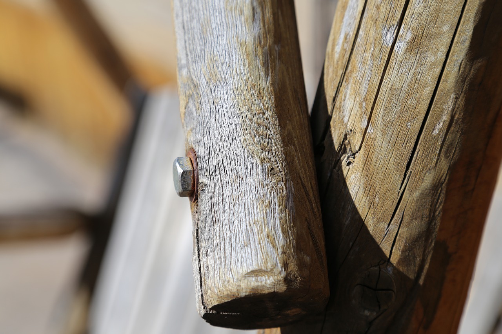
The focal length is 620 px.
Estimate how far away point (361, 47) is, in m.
0.31
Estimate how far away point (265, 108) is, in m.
0.30
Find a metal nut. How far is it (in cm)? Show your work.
Position in the image: (183, 176)
Edges: (182, 157), (185, 196)
Span in pixels = √((185 − 182)² + (196 − 157)²) = 39 px
True span ≈ 1.9 cm
Distance from the camera = focal length × true span / span in pixels = 620 × 1.9 / 39 = 30.2 cm
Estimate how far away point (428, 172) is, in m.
0.31
